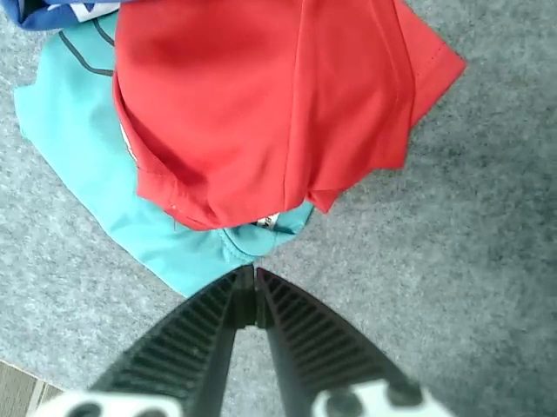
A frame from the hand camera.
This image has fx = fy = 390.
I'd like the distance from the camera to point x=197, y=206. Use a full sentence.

In camera coordinates, point x=197, y=206 has a depth of 6.6 inches.

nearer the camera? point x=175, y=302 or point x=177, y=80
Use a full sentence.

The nearer to the camera, of point x=175, y=302 and point x=177, y=80, is point x=177, y=80.

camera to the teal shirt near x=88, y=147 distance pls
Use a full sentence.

The photo places the teal shirt near x=88, y=147 at a depth of 7.9 inches.

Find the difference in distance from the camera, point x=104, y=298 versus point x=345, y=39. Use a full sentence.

How much farther point x=104, y=298 is than point x=345, y=39 from the camera: 3.1 inches.

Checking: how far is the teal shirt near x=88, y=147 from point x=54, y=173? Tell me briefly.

Straight-line distance, the teal shirt near x=88, y=147 to point x=54, y=173: 2.7 inches.

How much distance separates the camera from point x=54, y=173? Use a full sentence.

In this image, the depth of point x=54, y=173 is roughly 9.9 inches.

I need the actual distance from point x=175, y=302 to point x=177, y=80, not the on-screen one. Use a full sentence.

As the crow flies, point x=175, y=302 to point x=177, y=80 is 5.8 inches.

